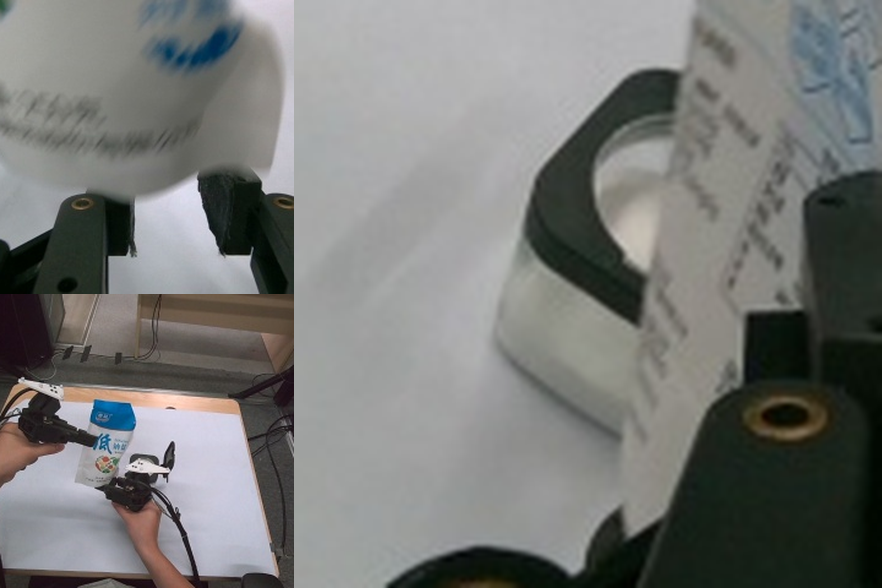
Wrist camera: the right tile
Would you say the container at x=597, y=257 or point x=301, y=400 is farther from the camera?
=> Point x=301, y=400, I'd say.
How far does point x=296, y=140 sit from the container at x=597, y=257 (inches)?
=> Approximately 5.6in.
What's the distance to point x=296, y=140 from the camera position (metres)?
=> The camera is 0.352m from point x=296, y=140.
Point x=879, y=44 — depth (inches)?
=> Point x=879, y=44 sits about 4.2in away.
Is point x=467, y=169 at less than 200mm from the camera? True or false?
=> False.
